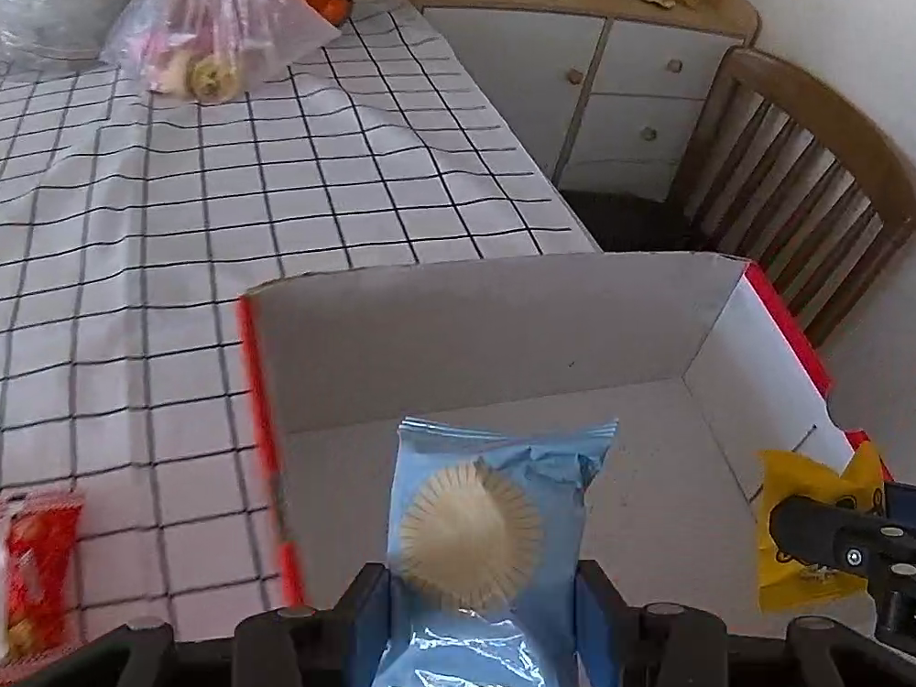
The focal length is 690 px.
Operator: Suppose the black grid and the round fluted cake traded spots. Would the black grid then be nearer the camera than the round fluted cake?
a: yes
b: no
Robot: a
Operator: If this photo were flipped top-to-bottom, would the black grid be to the left or right of the round fluted cake?
a: left
b: right
Robot: a
Operator: If the round fluted cake gets picked up only if it is not farther from the camera than the black grid, does the round fluted cake get picked up?
a: no
b: yes
Robot: b
Operator: Moving the black grid away from the photo's centre by pulling: which side is the puller on, right or left?
a: left
b: right
Robot: a
Operator: If you read the image row by row starting at the top edge, which of the round fluted cake or the black grid comes up first?
a: the round fluted cake
b: the black grid
Robot: b
